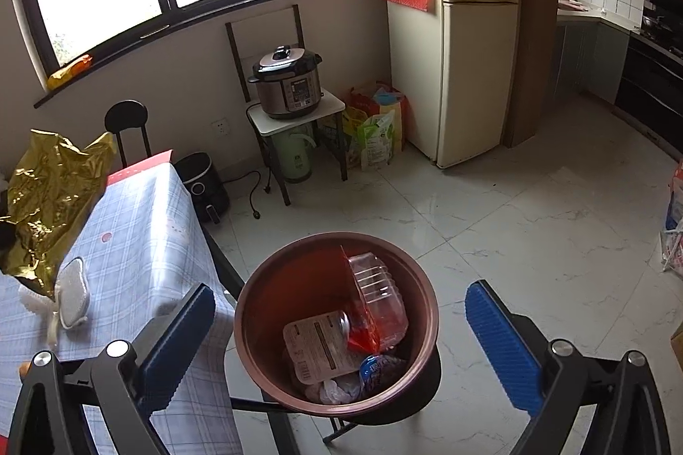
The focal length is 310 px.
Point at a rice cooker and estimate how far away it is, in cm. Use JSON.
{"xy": [289, 84], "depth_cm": 114.8}
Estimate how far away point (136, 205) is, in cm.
52.3
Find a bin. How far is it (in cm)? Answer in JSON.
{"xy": [258, 303], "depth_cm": 40.7}
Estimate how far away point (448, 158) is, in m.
1.50
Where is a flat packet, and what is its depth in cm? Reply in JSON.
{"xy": [319, 344], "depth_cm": 43.6}
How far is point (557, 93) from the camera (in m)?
1.86
